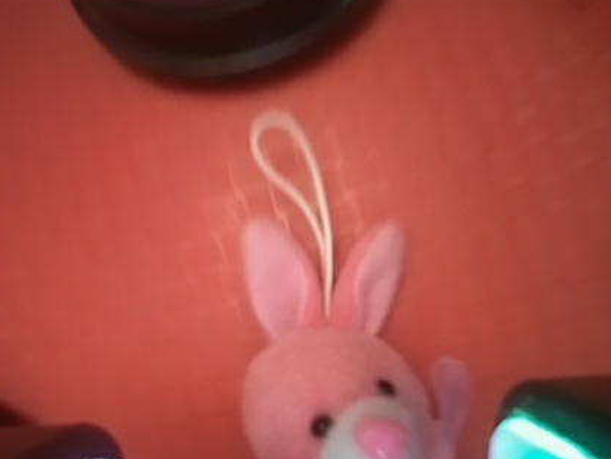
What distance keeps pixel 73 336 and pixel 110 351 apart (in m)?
0.01

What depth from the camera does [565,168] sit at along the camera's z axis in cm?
11.3

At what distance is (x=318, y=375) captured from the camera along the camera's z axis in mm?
88

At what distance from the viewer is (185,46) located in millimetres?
112

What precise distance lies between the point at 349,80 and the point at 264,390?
0.251 feet

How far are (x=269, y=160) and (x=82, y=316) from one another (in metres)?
0.06

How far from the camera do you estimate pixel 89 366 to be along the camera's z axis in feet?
0.39

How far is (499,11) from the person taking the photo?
0.12m

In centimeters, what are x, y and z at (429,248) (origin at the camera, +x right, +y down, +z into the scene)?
(2.9, 0.4, 11.4)

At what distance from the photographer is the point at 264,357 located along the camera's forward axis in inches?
3.82

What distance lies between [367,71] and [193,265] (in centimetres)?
6.4

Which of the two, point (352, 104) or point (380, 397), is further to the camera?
point (352, 104)

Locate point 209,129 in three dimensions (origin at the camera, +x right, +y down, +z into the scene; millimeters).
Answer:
(-24, -25, 125)

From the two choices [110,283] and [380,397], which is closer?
[380,397]

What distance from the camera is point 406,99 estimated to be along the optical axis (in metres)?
0.12

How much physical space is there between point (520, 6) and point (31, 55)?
0.422 feet

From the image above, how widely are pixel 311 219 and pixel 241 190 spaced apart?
0.064 ft

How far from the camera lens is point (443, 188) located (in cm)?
11.6

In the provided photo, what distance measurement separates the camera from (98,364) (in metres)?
0.12

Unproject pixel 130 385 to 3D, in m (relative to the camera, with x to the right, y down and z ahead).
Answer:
(-0.043, 0.038, 0.116)
